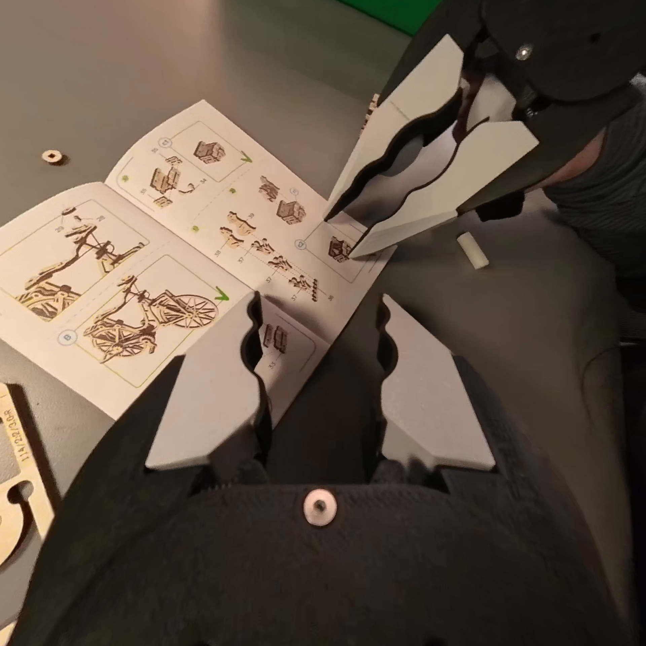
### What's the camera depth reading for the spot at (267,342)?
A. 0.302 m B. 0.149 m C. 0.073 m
B.

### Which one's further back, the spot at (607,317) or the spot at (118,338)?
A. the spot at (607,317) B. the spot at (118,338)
A.

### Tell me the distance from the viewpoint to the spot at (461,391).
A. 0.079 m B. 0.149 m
A.

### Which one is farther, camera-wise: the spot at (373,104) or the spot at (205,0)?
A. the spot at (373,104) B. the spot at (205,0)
B.

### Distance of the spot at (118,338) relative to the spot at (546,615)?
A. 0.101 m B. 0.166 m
B.

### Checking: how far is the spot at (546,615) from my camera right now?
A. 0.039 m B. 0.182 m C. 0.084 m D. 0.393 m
A.

